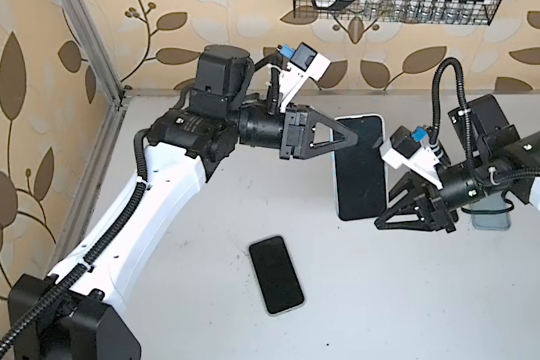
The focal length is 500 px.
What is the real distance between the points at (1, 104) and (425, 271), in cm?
80.0
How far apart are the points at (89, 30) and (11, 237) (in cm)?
47.5
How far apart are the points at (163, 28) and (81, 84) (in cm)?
22.7
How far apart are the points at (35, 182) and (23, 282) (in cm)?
58.7
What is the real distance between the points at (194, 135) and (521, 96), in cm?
93.2
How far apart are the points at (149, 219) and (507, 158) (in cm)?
39.9
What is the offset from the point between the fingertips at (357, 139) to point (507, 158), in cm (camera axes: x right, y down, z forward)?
16.8, 2.2, -8.7
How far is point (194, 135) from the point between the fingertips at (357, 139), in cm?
21.8
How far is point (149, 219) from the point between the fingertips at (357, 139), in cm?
29.1
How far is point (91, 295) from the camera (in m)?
0.433
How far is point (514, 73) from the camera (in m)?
1.208
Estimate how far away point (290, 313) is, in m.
0.890
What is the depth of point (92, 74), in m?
1.190
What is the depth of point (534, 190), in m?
0.567
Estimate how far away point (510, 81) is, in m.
1.232
